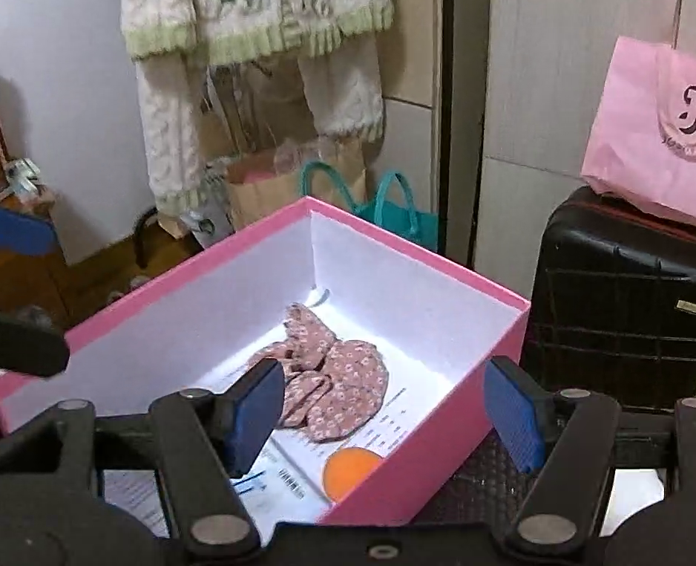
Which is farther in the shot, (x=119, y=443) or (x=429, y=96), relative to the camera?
(x=429, y=96)

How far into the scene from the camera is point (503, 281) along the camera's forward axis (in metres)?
1.232

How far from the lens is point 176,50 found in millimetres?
917

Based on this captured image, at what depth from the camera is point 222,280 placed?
1.341ft

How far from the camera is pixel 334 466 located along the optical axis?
13.26 inches

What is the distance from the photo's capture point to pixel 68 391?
0.336 meters

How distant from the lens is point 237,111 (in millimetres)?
1555

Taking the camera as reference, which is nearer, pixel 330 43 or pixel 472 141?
pixel 330 43

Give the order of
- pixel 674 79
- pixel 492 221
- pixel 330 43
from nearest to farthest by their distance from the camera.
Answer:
1. pixel 674 79
2. pixel 330 43
3. pixel 492 221

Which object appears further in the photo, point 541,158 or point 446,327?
point 541,158

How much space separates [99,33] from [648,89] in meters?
1.359

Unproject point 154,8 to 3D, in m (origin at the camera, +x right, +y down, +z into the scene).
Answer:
(-0.329, -0.448, 0.799)

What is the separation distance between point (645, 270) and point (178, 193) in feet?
2.850

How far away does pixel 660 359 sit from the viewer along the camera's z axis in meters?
0.823

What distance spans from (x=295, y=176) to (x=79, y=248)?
809 mm

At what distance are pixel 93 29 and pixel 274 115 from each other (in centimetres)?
58.3

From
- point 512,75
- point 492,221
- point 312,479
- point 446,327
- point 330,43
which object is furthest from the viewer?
point 492,221

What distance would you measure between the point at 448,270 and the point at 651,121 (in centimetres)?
60.9

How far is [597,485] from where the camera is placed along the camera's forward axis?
0.066 m

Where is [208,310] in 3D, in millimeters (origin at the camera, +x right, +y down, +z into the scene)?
(-105, 21, 409)

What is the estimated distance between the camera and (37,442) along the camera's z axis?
0.268 ft

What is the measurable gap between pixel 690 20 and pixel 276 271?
0.786m

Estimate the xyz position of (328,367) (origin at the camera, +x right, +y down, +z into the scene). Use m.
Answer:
(-0.015, 0.063, 0.410)
